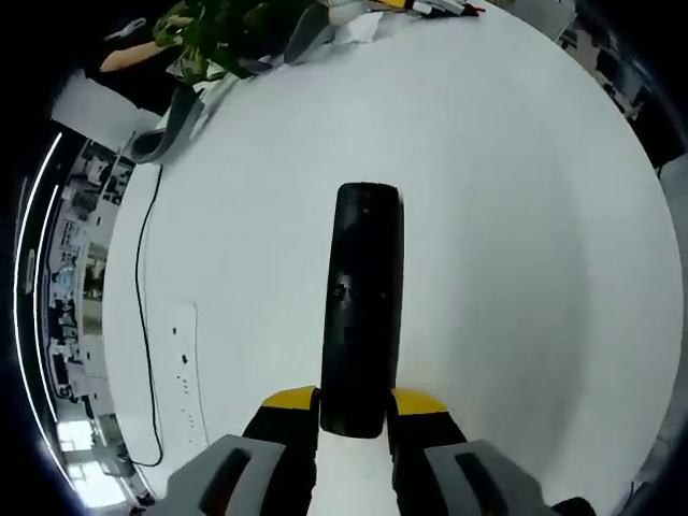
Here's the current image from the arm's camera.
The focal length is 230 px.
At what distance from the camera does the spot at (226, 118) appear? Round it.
23 cm.
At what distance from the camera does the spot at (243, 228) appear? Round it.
17 cm.
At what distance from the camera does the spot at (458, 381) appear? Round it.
11 cm.
